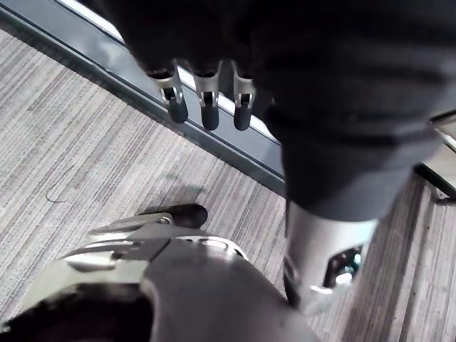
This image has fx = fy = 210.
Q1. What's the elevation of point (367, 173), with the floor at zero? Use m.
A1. Its height is 0.542 m.

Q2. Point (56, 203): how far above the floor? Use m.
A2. Its height is 0.000 m.

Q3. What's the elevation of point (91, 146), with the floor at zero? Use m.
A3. It's 0.000 m up.

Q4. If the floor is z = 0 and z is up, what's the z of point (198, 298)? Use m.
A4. It's 0.479 m up.

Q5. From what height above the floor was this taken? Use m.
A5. The camera is at 0.587 m.

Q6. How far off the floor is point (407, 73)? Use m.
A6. It's 0.558 m up.

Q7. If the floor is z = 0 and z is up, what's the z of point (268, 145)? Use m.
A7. It's 0.138 m up.

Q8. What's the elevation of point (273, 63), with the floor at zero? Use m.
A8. Its height is 0.542 m.

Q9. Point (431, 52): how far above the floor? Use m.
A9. It's 0.561 m up.

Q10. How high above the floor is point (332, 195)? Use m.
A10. It's 0.534 m up.

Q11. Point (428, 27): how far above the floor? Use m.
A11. Its height is 0.563 m.

